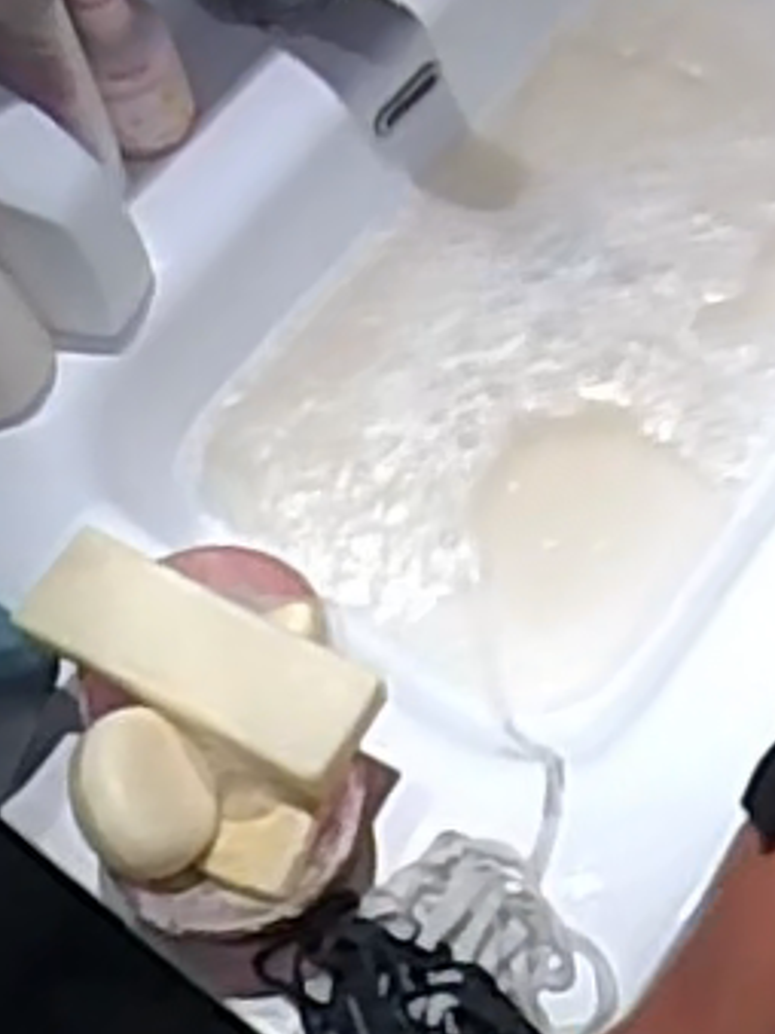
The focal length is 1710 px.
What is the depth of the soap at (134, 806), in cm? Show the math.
Edges: (143, 706), (144, 885)
Physical size: about 6.6 cm
Apparent size = sqrt((144 - 143)^2 + (885 - 706)^2) = 179 px
Depth = focal length * physical size / apparent size = 1710 * 6.6 / 179 = 63.1 cm
